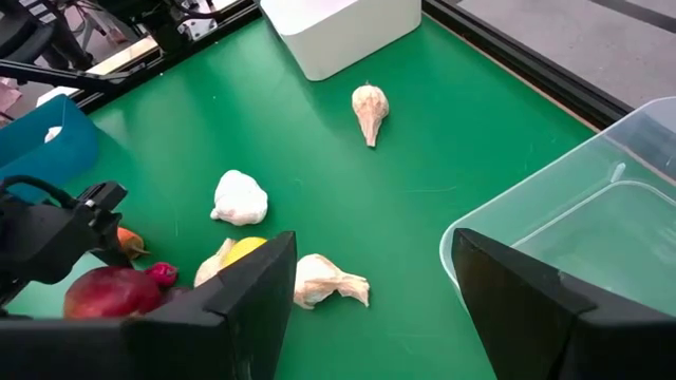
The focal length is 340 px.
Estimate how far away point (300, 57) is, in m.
0.445
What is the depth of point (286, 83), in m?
0.500
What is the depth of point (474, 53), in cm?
41.7
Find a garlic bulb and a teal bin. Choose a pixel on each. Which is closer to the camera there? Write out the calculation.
Garlic bulb: at (370, 103), depth ≈ 37.7 cm
Teal bin: at (55, 159), depth ≈ 51.2 cm
Comparison: 37.7 < 51.2
Answer: garlic bulb
